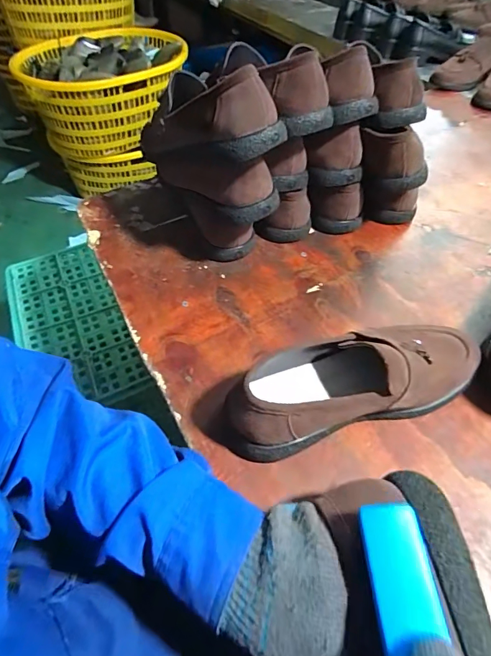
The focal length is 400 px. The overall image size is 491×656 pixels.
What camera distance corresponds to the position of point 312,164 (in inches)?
20.37

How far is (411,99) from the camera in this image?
0.462m

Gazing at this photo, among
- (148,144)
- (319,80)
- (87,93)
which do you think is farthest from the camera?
(87,93)

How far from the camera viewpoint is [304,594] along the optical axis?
266mm

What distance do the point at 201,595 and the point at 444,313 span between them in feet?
1.316

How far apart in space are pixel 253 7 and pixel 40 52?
77.4 centimetres

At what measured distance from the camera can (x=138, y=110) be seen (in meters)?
1.226

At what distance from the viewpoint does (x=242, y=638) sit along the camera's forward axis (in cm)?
27.5

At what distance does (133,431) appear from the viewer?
0.336 metres

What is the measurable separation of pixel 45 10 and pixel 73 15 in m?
0.093

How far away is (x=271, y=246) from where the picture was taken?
561 mm

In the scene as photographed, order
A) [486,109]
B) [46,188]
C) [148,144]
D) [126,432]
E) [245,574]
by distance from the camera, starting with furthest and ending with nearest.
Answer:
[46,188] → [486,109] → [148,144] → [126,432] → [245,574]

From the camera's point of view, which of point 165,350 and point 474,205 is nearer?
point 165,350

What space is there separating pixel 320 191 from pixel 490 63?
2.104 ft

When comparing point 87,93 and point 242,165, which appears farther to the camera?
point 87,93

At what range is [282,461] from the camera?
394 mm

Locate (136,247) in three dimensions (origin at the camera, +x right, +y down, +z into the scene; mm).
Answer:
(-156, -121, 549)

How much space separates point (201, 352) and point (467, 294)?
35.4 cm

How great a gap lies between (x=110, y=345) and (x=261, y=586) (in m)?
0.630

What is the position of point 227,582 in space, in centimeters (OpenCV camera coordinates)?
(-1.2, 15.6, 27.6)

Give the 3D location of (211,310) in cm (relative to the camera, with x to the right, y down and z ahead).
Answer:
(-4.3, -2.8, 49.3)

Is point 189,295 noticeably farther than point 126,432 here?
Yes

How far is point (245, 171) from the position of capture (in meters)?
0.409
